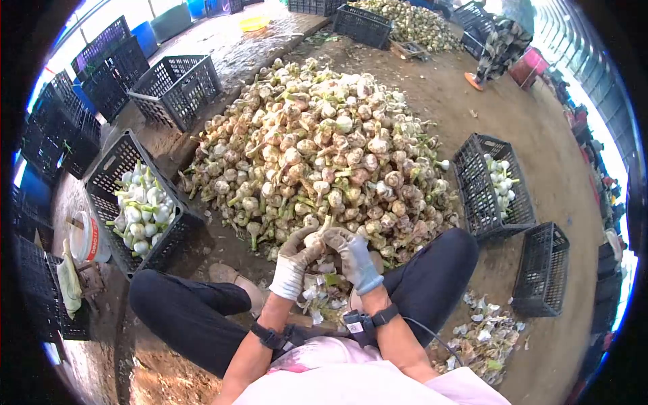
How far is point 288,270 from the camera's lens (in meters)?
0.347

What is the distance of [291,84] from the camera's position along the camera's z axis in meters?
0.703

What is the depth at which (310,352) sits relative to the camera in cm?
30.4

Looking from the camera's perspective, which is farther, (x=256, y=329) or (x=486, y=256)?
(x=486, y=256)

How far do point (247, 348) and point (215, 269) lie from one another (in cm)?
37.9

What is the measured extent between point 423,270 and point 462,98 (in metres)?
1.370

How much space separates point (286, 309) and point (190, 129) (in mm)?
808

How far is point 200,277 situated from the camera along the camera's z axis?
1.818 feet

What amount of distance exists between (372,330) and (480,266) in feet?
2.136

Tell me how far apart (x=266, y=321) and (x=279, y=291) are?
0.205ft

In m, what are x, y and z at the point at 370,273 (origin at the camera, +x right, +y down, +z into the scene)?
(0.079, 0.125, 0.358)

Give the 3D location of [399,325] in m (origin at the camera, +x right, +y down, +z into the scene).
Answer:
(0.130, 0.216, 0.310)

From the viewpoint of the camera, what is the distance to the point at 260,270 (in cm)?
65.9

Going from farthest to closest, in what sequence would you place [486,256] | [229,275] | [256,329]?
1. [486,256]
2. [229,275]
3. [256,329]

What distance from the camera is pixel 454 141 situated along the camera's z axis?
38.00 inches

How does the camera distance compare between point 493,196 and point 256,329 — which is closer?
point 256,329

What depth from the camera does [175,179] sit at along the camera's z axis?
657mm

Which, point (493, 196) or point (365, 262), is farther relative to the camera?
point (493, 196)

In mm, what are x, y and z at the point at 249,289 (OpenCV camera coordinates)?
(-240, 261, 573)

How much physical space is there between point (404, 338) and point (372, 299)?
9.8 centimetres

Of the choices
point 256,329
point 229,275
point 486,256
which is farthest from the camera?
point 486,256

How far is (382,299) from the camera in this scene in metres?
0.340

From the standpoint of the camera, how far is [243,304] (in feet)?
1.537
